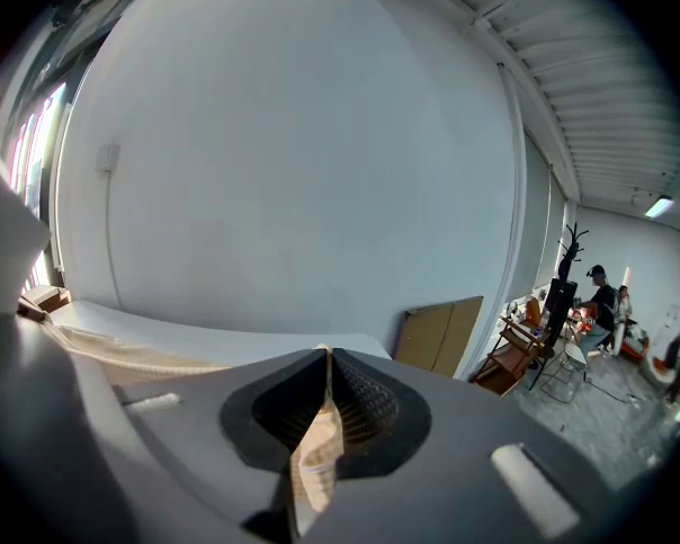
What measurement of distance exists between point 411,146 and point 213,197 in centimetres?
62.5

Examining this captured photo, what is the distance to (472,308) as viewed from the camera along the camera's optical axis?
0.794 metres

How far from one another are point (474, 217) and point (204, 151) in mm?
1019

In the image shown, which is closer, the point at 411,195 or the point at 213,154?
the point at 213,154

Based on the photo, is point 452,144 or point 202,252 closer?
point 202,252

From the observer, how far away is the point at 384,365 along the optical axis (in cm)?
7.8

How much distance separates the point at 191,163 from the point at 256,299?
424mm

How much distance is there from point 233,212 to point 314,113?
0.356 m

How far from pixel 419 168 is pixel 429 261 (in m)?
0.341

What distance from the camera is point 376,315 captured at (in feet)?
1.988

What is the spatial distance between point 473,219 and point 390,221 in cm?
45.7

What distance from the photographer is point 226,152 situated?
1.104 ft

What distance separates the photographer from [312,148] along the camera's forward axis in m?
0.396

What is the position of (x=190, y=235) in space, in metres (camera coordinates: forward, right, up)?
(0.365, -0.405, 0.097)

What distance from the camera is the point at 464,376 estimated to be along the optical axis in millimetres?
1089

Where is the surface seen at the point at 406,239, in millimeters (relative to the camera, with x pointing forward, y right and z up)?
(557, 230, 111)

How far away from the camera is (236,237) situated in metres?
0.404

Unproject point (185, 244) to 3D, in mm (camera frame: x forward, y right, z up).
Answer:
(365, -427, 73)

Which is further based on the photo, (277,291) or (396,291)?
(396,291)

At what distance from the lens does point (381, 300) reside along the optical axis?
593 millimetres

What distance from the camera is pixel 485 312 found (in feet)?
2.876
